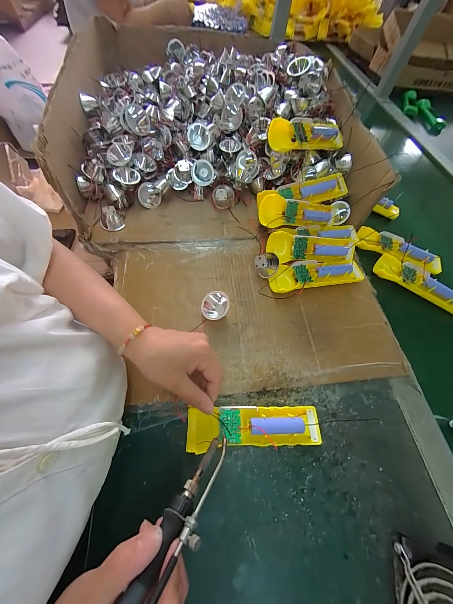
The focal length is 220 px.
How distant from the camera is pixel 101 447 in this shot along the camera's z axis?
203 millimetres

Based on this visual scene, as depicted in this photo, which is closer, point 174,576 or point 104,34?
point 174,576

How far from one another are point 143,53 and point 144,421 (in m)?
0.748

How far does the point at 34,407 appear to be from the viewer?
0.522 ft

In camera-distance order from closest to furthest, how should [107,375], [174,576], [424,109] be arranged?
[174,576], [107,375], [424,109]

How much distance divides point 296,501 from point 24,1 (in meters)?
2.538

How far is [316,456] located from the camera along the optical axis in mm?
271

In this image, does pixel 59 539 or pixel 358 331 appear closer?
pixel 59 539

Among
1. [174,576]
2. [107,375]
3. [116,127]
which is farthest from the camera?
[116,127]

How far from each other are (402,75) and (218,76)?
0.584 meters

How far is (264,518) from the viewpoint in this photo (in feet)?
0.799

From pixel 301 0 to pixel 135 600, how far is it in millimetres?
1379

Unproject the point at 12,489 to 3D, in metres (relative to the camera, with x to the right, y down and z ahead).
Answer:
(-0.135, 0.118, 0.140)

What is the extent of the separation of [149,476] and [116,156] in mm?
469

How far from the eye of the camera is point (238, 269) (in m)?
0.392

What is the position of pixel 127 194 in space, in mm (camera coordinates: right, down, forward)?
(-178, -194, 401)

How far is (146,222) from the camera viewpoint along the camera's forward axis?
16.02 inches

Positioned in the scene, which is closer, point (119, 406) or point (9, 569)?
point (9, 569)

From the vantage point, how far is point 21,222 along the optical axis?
0.709ft

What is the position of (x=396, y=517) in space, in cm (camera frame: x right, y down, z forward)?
(18.4, 23.3, 24.0)

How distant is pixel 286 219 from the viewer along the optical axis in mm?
374

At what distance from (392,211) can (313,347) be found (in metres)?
0.344

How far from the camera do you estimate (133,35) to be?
1.560 feet
